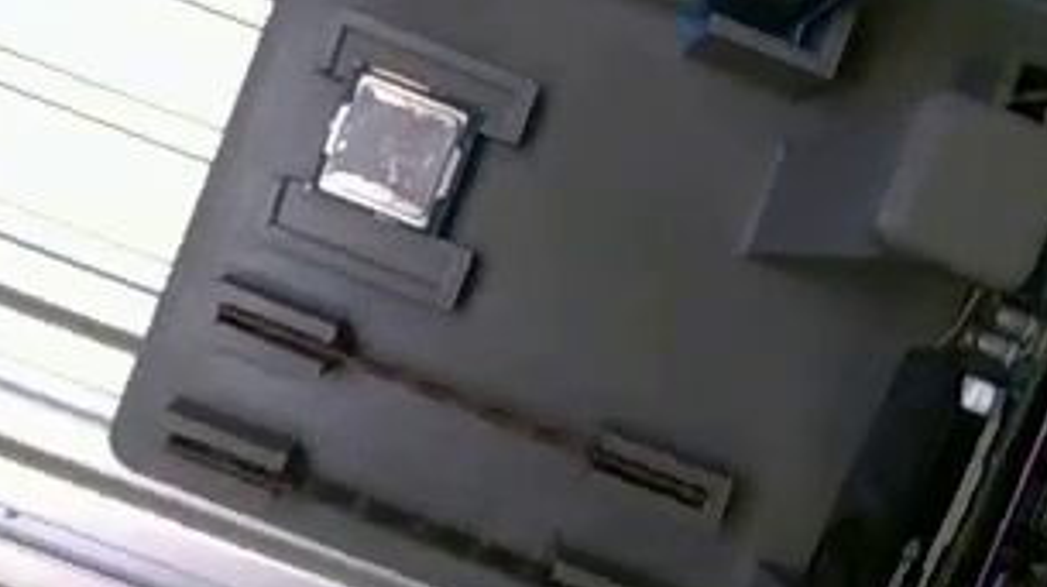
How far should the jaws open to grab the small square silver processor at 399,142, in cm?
3 cm wide.
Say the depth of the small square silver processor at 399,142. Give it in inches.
Looks like 14 in.
